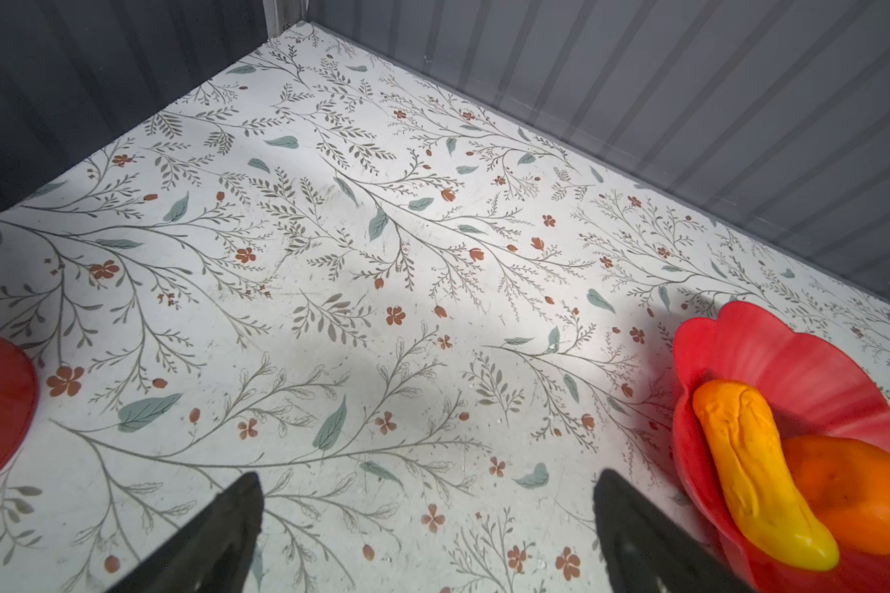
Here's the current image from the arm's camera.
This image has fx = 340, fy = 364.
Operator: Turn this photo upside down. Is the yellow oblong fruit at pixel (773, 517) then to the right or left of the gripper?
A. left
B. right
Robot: A. left
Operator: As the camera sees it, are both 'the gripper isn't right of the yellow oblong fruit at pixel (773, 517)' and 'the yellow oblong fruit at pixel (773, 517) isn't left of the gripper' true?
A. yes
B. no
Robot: A. yes
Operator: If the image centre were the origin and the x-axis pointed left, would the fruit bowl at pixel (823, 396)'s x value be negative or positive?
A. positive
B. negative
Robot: B. negative
